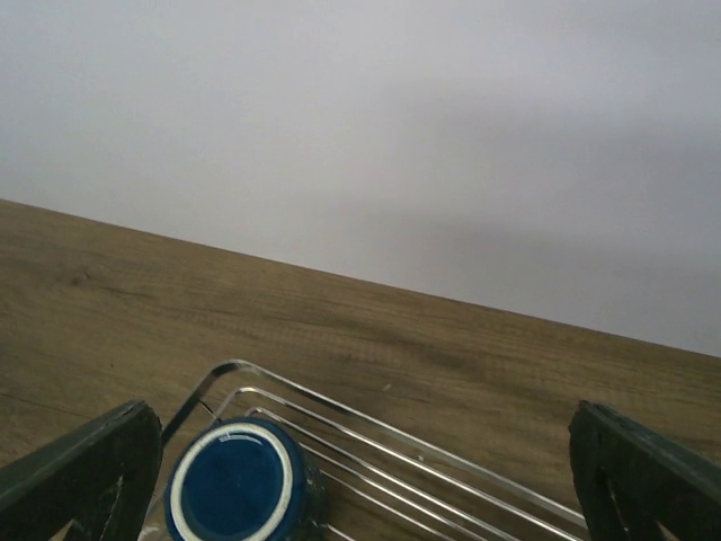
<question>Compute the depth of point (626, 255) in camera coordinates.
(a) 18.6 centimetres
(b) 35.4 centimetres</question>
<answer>b</answer>
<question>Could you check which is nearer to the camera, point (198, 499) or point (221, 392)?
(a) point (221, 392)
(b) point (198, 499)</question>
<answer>b</answer>
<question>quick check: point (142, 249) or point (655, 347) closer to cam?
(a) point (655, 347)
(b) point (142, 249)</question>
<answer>a</answer>
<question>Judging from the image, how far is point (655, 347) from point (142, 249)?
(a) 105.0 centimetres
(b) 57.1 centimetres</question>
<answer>b</answer>
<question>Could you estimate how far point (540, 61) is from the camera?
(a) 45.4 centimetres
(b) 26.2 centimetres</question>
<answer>b</answer>
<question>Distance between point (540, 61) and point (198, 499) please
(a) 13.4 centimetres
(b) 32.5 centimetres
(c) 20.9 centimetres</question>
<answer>b</answer>
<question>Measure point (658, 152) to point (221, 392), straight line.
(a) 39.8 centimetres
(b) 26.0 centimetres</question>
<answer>a</answer>
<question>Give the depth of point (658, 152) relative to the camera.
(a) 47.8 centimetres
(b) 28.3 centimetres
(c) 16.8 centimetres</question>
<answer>b</answer>
